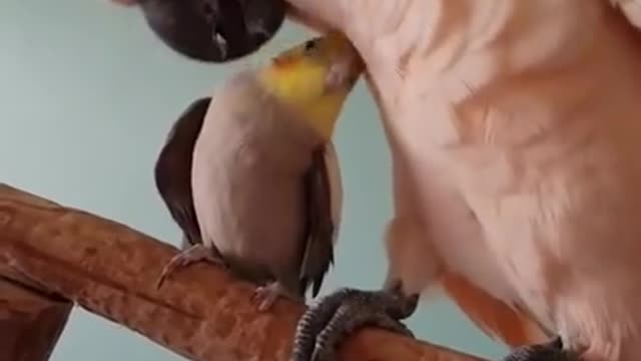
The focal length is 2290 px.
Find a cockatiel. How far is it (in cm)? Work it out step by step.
Location: (263, 169)
Edges: (233, 270), (307, 41)
Size in the image = sqrt((307 - 233)^2 + (270 - 41)^2) = 241 px
Physical size: about 13.5 cm
Distance = focal length * physical size / size in the image = 2290 * 13.5 / 241 = 128.3 cm
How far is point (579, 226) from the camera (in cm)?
120.5
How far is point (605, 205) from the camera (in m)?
1.199
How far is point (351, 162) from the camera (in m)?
1.696
